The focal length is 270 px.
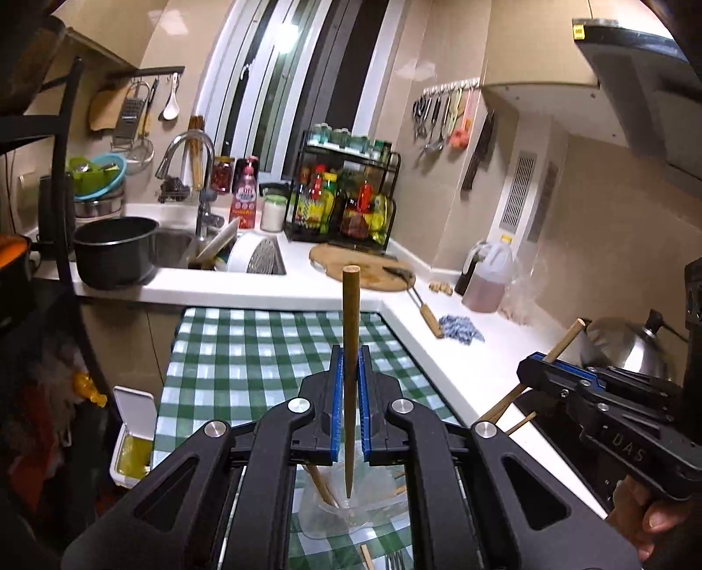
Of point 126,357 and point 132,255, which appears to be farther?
point 126,357

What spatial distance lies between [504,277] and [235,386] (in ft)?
2.50

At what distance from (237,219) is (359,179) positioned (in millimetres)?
521

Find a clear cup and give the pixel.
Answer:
[325, 513]

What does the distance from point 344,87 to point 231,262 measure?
92.9 centimetres

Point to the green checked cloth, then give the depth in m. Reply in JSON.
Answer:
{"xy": [246, 351], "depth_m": 0.470}

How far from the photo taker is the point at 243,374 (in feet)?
1.37

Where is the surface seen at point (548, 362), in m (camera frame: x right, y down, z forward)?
(0.119, 0.047, 0.127)

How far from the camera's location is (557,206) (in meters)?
0.73

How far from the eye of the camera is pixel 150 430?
576 millimetres

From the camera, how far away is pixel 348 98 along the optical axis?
1008mm

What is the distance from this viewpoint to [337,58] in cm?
89.4

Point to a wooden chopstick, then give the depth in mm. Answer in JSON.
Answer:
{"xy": [350, 351], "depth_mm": 112}

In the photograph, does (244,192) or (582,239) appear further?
(244,192)

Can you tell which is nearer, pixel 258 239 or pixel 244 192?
pixel 258 239

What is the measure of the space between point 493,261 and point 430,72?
0.82m

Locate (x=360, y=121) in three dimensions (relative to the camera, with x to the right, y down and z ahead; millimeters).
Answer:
(40, -744, 1069)

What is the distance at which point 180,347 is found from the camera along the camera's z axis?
41.9 centimetres

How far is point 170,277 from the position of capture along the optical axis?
1.744 ft

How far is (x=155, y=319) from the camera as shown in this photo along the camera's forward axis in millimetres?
512
